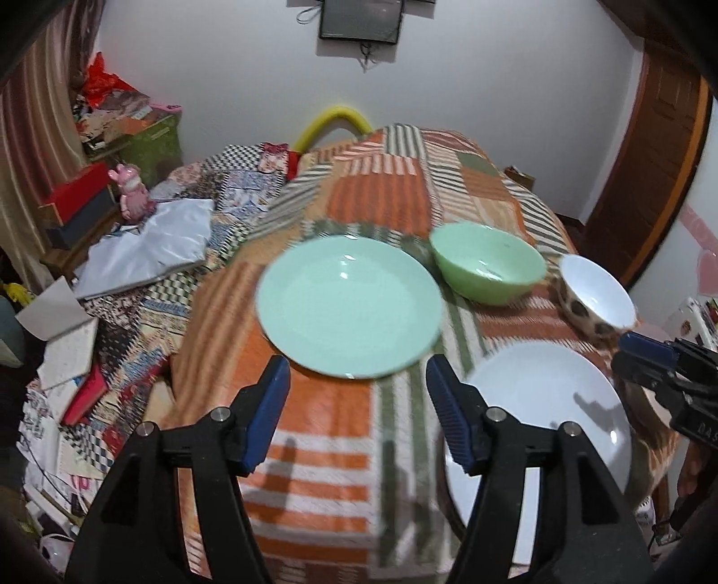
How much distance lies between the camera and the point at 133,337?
427 millimetres

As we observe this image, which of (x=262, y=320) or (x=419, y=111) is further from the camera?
(x=419, y=111)

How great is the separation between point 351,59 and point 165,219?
3.996 ft

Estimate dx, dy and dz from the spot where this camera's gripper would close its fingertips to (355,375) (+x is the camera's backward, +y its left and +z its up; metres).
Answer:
(-0.079, 0.003, -0.032)

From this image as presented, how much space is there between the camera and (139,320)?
0.440 metres

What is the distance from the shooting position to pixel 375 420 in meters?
0.193

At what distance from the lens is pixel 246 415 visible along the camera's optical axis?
7.4 centimetres

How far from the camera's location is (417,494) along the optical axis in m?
0.150

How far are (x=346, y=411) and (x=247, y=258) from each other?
230mm

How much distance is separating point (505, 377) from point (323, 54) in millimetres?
1586

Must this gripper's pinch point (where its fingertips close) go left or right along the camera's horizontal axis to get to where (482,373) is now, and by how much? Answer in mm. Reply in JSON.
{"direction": "right", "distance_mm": 97}

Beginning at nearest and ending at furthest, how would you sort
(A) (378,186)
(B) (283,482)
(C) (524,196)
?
(B) (283,482)
(A) (378,186)
(C) (524,196)

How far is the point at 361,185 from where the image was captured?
0.457 m

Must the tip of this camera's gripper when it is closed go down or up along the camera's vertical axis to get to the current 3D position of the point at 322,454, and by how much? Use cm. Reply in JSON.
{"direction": "down", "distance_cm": 8.2}

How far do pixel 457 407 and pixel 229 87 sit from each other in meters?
1.732

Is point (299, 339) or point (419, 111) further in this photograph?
point (419, 111)

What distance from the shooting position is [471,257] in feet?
1.133

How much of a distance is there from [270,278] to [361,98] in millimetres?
1430

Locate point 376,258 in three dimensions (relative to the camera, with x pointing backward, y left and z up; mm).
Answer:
(-325, -20, 37)

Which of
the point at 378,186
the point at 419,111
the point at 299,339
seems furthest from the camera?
the point at 419,111

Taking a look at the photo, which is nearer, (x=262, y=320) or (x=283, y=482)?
(x=283, y=482)

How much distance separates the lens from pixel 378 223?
398mm

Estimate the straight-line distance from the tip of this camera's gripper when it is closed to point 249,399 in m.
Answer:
0.061

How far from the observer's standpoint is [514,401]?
18.9cm

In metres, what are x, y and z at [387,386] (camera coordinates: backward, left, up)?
(-0.216, -0.023, -0.079)

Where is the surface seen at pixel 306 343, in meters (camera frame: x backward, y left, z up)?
(-0.234, 0.046, -0.046)

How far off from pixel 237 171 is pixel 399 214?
71.1cm
